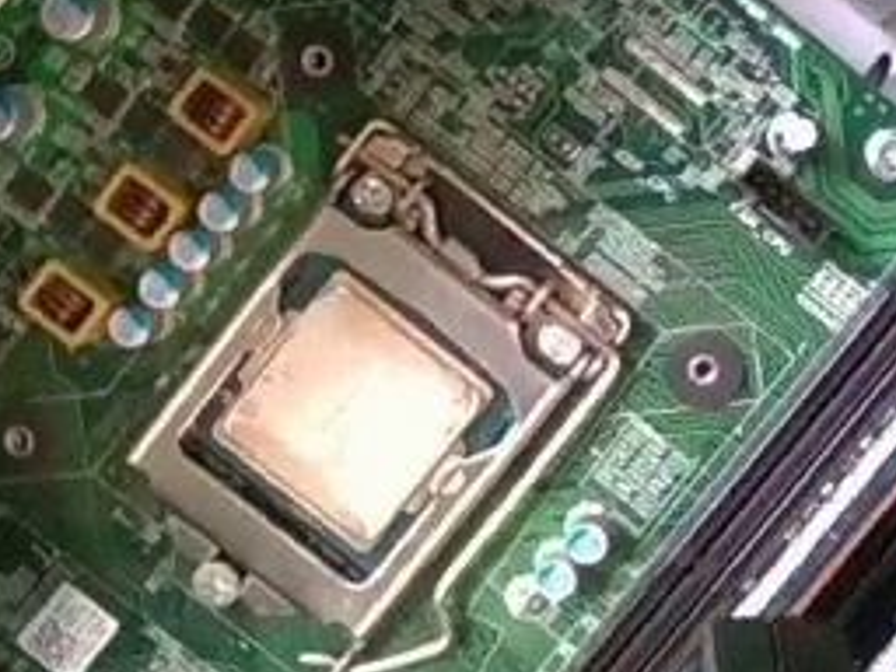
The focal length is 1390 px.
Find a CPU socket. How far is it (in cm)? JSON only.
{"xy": [414, 362], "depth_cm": 20.7}
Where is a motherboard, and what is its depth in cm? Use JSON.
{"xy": [257, 285], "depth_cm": 20.8}
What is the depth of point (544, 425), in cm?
21.1
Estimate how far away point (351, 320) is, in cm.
20.7
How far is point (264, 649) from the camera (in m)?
0.216
